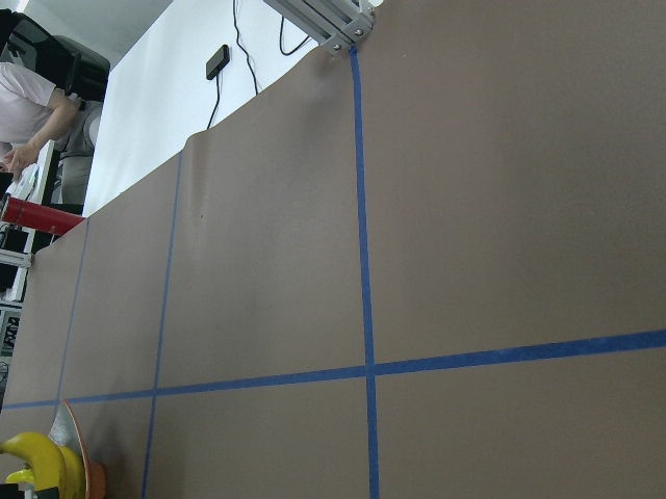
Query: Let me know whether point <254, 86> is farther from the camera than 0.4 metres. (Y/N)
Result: Y
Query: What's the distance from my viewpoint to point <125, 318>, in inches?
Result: 32.0 inches.
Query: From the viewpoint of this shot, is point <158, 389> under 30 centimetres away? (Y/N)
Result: N
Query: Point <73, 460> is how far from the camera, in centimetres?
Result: Approximately 69.2 centimetres.
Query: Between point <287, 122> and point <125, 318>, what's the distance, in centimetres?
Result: The distance is about 45.2 centimetres.
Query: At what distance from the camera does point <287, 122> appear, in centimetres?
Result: I'd say 61.6 centimetres.
